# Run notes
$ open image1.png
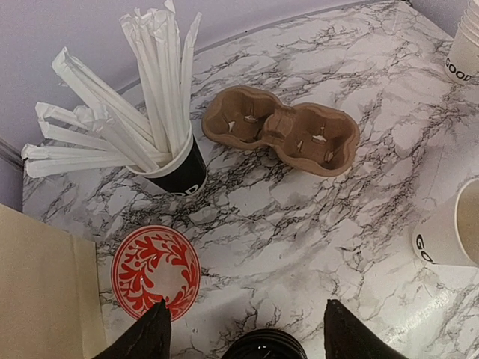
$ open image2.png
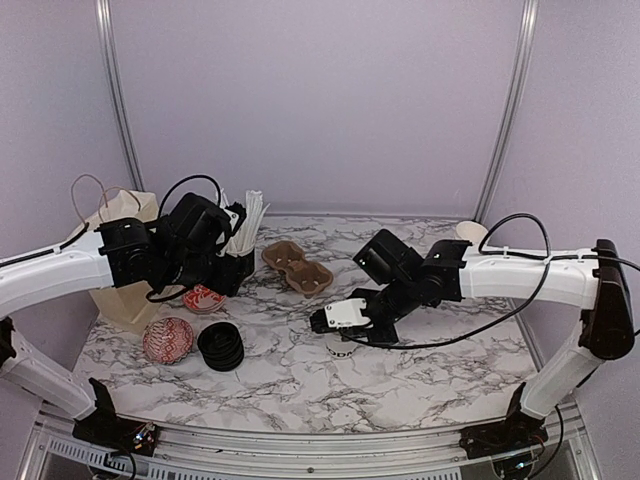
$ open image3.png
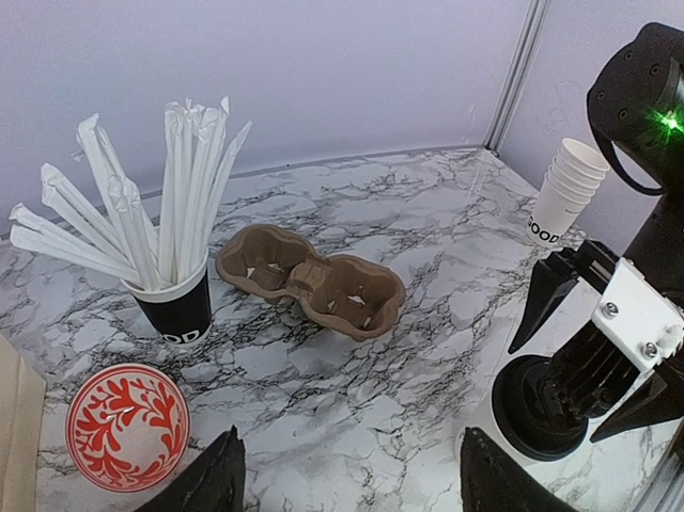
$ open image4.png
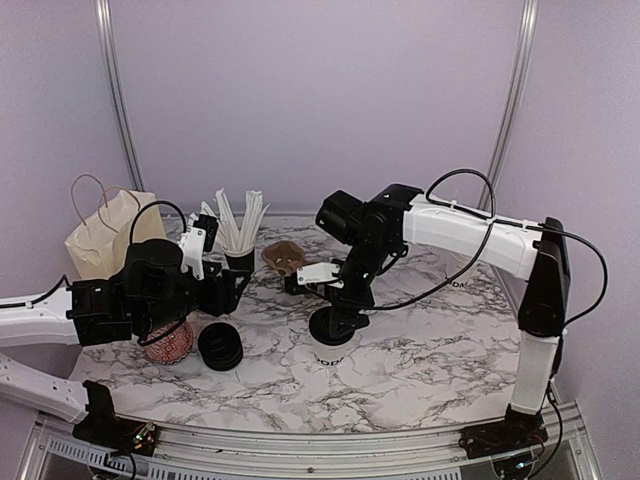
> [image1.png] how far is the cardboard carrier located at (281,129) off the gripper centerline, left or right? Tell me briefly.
About 46 mm to the right, I think.
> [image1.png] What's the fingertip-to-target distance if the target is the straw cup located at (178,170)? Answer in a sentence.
That's about 202 mm.
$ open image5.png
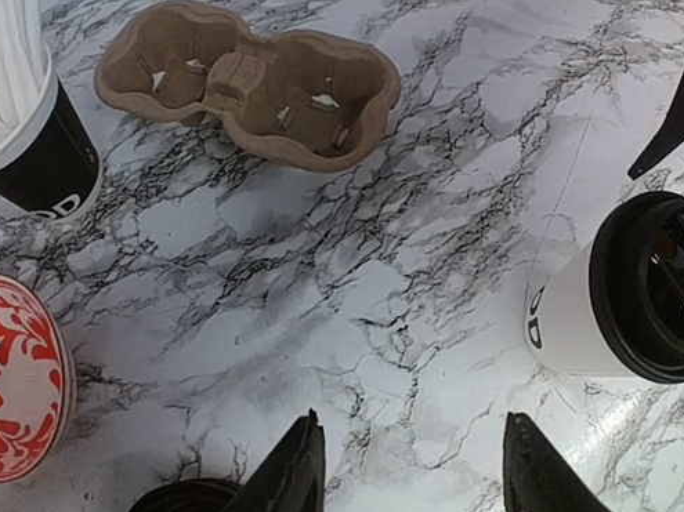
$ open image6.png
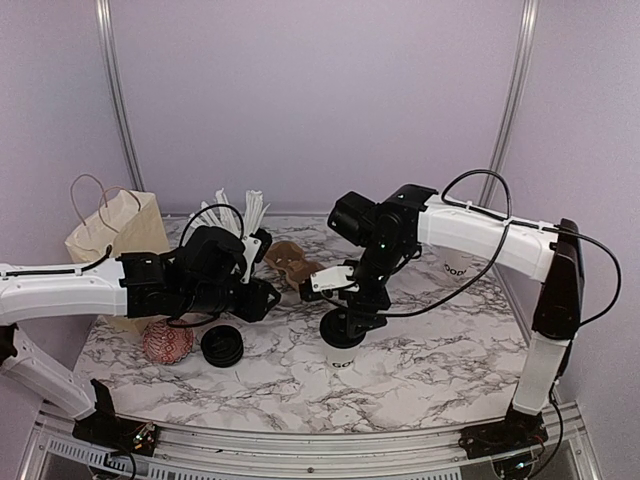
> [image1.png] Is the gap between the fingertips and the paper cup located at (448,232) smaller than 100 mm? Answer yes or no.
No
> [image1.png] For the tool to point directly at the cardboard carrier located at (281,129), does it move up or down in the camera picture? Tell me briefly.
In the picture, up.
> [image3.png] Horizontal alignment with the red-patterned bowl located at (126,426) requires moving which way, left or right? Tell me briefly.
Going by the photo, left.
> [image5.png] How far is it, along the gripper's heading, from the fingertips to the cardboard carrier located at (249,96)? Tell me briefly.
219 mm from the fingertips.
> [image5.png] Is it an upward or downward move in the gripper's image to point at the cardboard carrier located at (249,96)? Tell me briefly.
In the picture, up.
